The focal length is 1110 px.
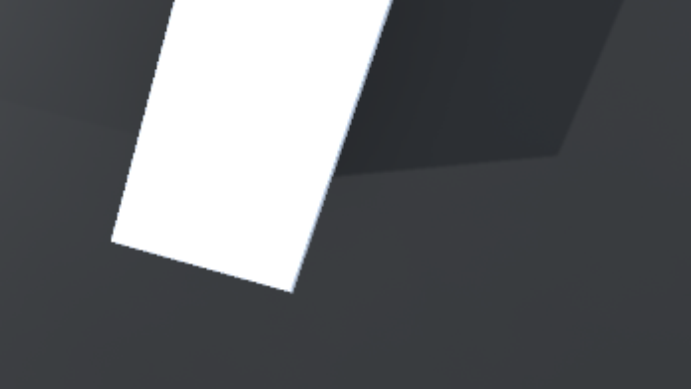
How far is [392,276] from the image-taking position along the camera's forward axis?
1.094 feet

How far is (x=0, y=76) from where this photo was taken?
0.311m

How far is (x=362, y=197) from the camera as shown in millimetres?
323

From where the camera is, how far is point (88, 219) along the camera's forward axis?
328mm

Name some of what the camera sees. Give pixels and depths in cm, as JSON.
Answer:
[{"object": "block", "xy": [257, 84], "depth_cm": 23.9}]

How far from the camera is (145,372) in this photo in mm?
349

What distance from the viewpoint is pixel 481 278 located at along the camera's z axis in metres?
0.333

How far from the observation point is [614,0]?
0.973 ft
